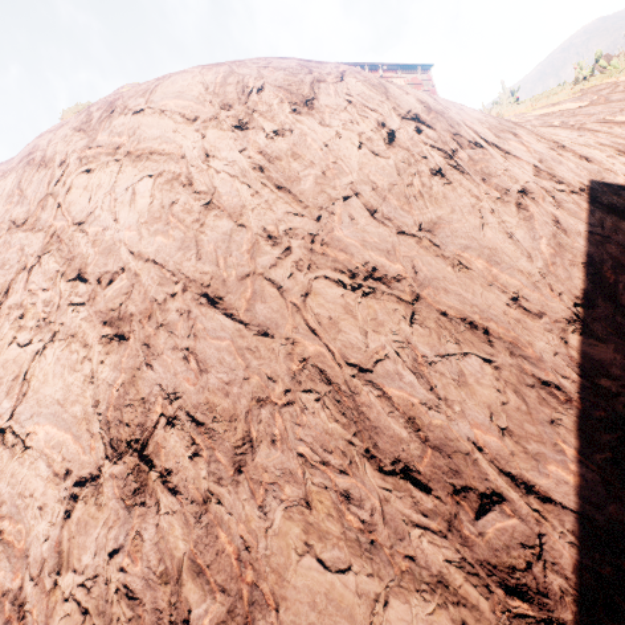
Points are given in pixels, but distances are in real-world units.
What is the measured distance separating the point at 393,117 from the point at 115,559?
5277 mm

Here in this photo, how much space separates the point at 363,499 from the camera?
275 centimetres

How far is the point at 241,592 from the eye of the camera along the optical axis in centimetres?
247

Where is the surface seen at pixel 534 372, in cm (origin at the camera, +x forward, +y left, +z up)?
(343, -182, -50)

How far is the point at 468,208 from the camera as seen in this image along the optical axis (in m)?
4.58

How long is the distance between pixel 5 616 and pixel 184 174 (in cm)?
446

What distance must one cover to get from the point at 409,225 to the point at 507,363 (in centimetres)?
171

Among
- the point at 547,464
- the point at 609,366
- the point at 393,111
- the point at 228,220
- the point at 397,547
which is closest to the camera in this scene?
the point at 397,547

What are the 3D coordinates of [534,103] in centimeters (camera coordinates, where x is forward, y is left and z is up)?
(839, -419, 389)

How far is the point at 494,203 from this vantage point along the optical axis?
15.2 ft

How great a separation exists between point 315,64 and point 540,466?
5.73 m

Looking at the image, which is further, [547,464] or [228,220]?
[228,220]

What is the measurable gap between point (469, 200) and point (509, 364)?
1.99m

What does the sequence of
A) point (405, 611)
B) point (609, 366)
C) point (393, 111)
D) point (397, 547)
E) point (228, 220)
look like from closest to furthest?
1. point (405, 611)
2. point (397, 547)
3. point (609, 366)
4. point (228, 220)
5. point (393, 111)

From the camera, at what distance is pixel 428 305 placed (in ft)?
12.5

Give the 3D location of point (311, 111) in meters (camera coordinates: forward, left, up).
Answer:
(5.38, 0.01, 2.40)

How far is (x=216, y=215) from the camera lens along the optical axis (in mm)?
4719

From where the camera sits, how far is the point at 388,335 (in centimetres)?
361

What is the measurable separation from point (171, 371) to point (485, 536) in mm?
2715

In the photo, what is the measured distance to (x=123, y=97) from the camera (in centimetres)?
667

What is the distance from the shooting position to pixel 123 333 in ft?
13.2

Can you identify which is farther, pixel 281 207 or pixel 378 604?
pixel 281 207
